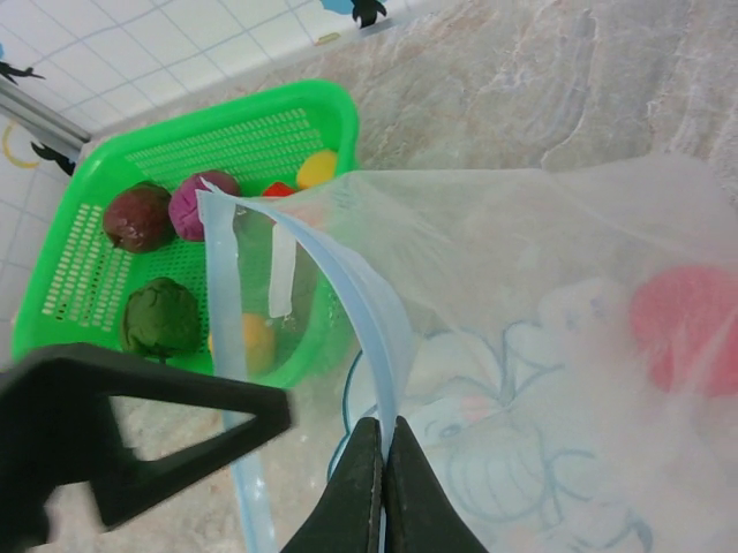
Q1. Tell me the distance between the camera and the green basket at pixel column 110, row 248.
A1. approx. 524 millimetres

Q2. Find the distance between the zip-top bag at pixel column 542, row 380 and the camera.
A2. approx. 299 millimetres

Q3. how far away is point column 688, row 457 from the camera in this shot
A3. approx. 255 millimetres

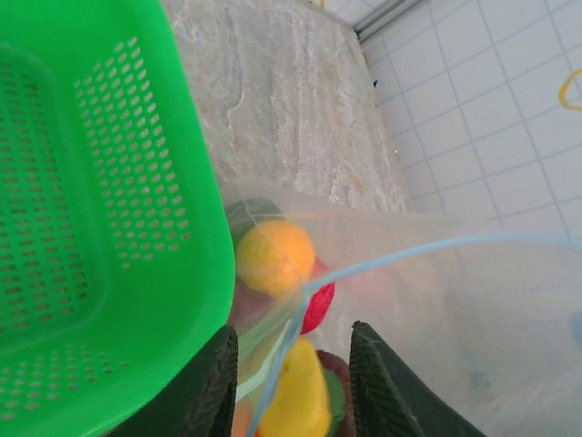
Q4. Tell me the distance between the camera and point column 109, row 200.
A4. approx. 237 millimetres

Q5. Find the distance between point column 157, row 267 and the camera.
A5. approx. 216 millimetres

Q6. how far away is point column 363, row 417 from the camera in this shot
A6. approx. 81 millimetres

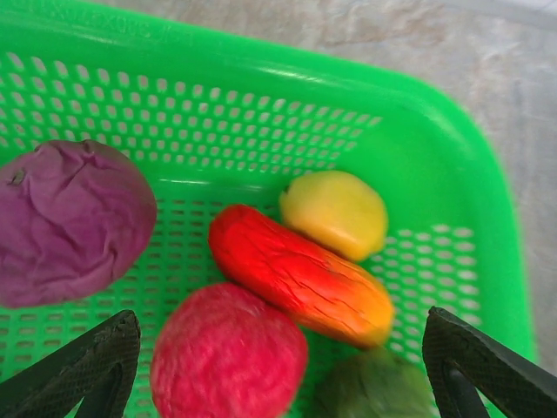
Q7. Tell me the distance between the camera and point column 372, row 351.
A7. approx. 183 millimetres

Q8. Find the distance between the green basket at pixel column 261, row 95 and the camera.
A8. approx. 147 millimetres

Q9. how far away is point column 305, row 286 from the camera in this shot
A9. approx. 179 millimetres

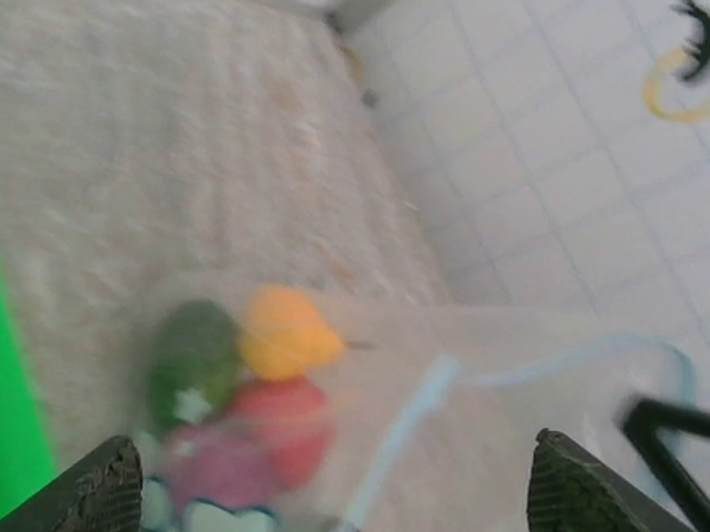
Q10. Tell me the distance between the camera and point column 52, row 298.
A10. approx. 354 millimetres

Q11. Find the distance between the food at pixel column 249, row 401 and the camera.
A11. approx. 365 millimetres

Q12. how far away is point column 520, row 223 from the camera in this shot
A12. approx. 735 millimetres

